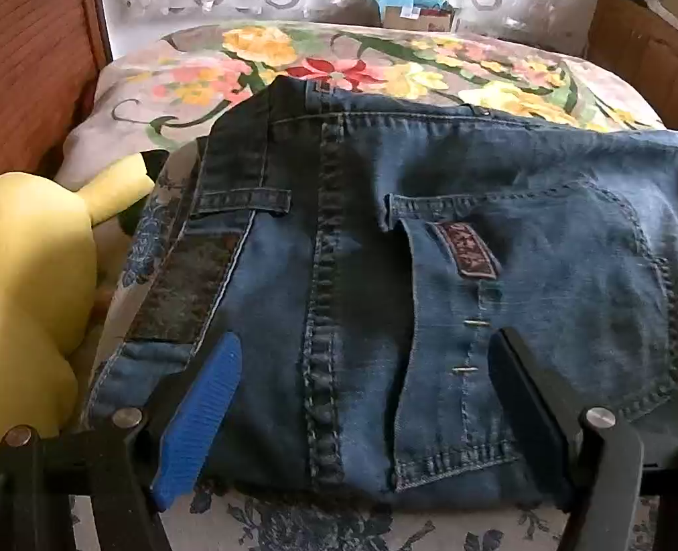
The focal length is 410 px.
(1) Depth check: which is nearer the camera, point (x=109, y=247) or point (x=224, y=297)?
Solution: Point (x=224, y=297)
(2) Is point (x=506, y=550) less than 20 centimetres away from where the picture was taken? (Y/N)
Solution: Y
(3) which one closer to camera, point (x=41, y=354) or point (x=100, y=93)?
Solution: Point (x=41, y=354)
